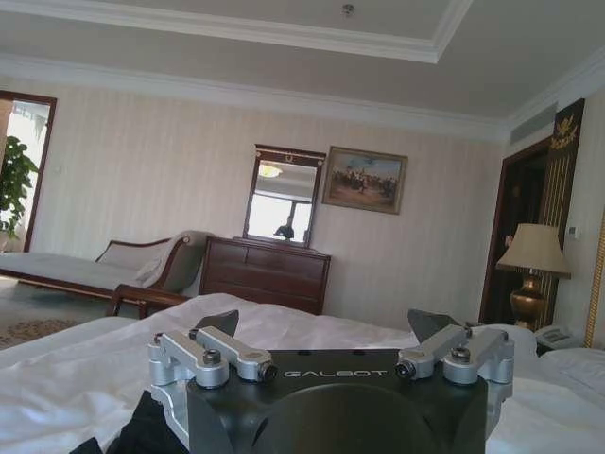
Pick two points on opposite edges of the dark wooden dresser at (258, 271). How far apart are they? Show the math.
Physical span ≈ 108.6 cm
Edges: (204, 262), (325, 284)
Apparent span = √((325 − 204)² + (284 − 262)²) = 123 px
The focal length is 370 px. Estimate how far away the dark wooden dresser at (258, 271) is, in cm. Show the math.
Distance from the camera = focal length × physical span ÷ apparent span = 370 × 108.6 ÷ 123 = 326.7 cm
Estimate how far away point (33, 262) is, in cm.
319.9
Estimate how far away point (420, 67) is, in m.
2.87
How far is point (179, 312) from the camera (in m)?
1.38
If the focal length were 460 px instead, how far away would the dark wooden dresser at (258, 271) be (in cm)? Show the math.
Distance from the camera = focal length × physical span ÷ apparent span = 460 × 108.6 ÷ 123 = 406.1 cm
